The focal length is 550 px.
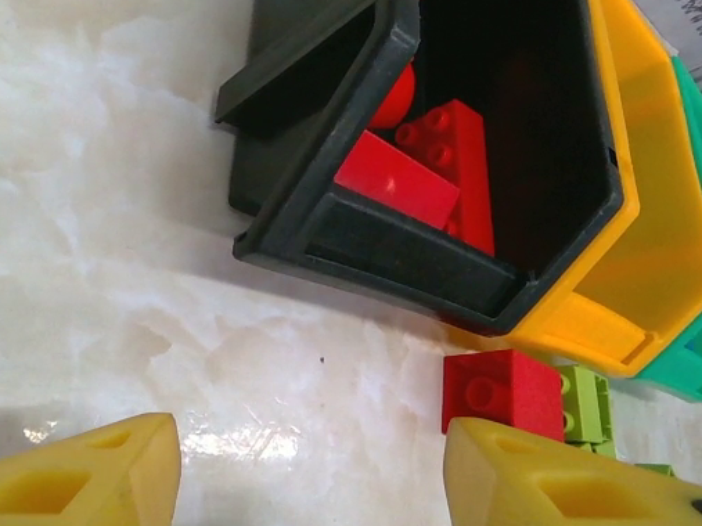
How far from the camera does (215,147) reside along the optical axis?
6.76 inches

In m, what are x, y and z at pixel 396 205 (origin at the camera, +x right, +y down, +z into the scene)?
(0.015, -0.019, 0.183)

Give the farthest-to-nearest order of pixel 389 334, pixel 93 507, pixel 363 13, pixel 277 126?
pixel 389 334 > pixel 277 126 > pixel 363 13 > pixel 93 507

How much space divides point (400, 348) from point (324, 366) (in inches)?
1.62

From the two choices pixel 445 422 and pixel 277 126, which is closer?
pixel 277 126

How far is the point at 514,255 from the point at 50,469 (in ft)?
0.572

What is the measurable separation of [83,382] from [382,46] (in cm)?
10.5

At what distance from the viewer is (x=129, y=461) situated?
0.071 m

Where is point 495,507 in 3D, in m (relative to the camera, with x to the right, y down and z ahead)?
(0.019, 0.032, 0.074)

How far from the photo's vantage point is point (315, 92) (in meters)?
0.142

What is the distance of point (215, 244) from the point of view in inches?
6.45

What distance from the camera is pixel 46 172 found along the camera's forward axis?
0.431ft

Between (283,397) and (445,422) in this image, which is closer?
(283,397)

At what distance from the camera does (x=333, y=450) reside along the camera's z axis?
0.180 m

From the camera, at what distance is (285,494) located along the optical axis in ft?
0.535

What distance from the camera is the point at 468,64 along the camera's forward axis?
25.0cm

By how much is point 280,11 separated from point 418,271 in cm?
9.6
